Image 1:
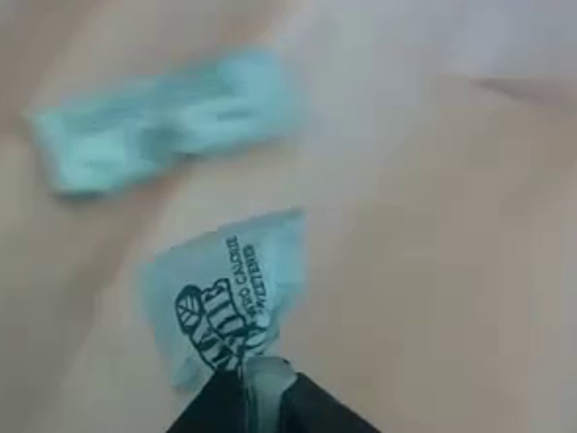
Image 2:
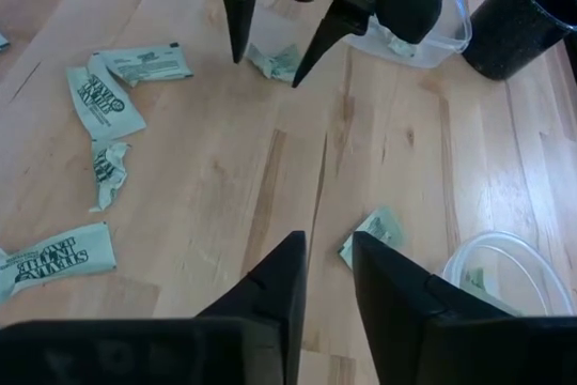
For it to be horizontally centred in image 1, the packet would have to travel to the right.
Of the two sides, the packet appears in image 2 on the left.
